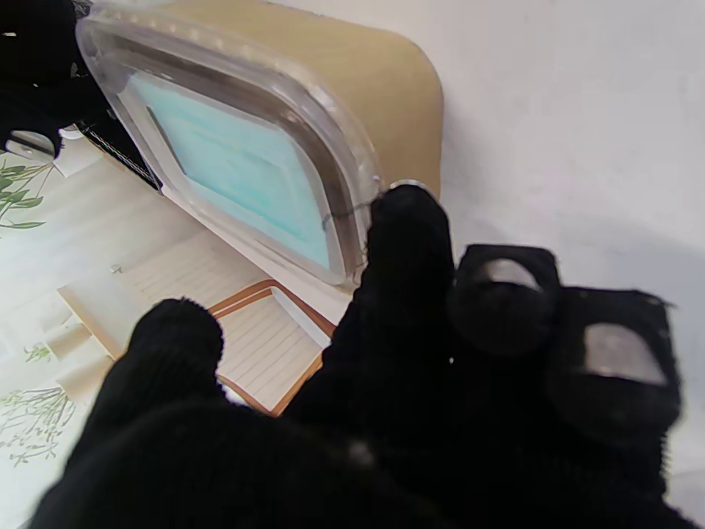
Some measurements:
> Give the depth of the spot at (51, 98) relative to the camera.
207 mm
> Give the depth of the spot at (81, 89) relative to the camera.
218 mm
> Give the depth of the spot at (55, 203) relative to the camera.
647 mm
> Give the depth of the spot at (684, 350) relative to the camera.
154 mm
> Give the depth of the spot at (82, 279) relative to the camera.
565 mm
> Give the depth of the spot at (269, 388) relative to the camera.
475 mm
